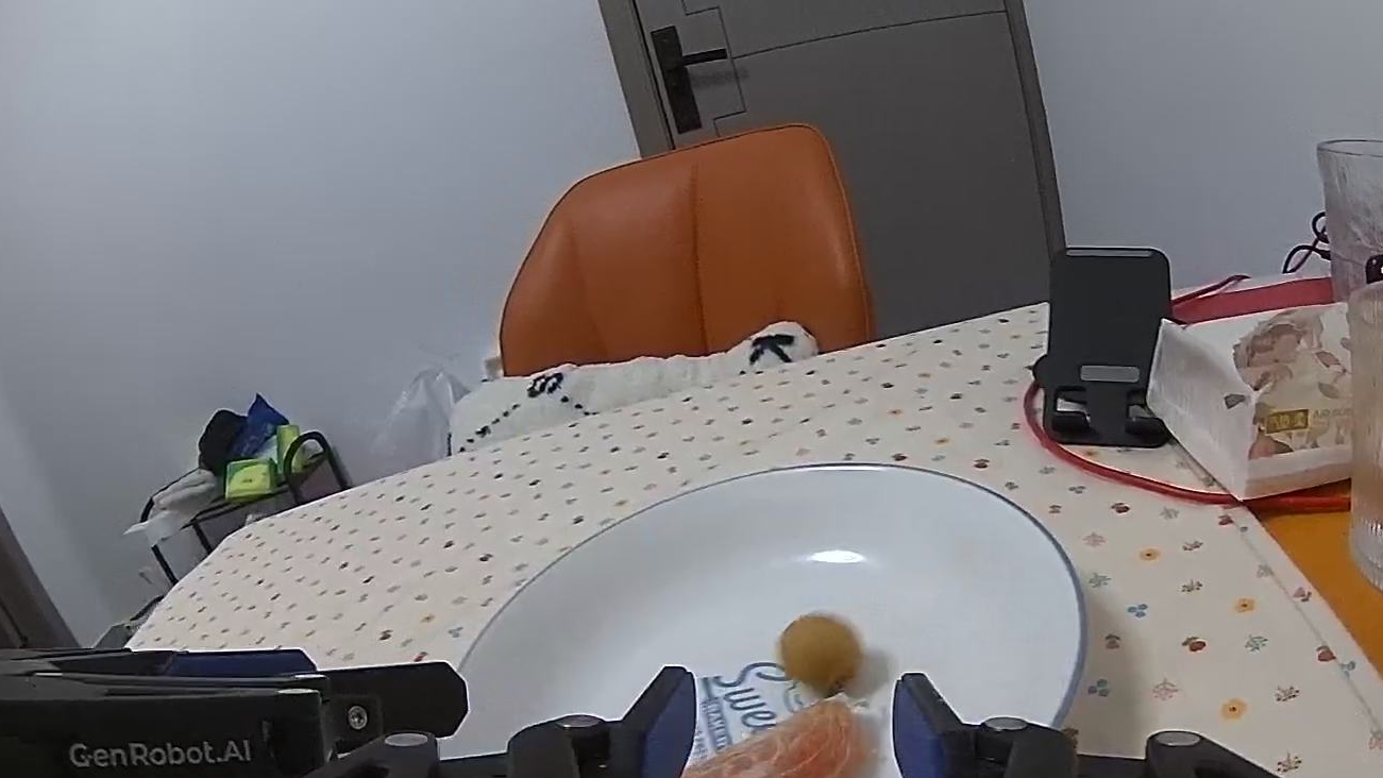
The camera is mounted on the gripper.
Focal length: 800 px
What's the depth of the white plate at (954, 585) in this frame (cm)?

Around 27.1cm.

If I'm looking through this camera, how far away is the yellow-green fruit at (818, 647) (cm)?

About 25.0cm from the camera.

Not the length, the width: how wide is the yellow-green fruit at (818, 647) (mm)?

My estimate is 27mm.

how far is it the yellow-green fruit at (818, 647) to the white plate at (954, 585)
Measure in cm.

About 5.5cm, straight-line.

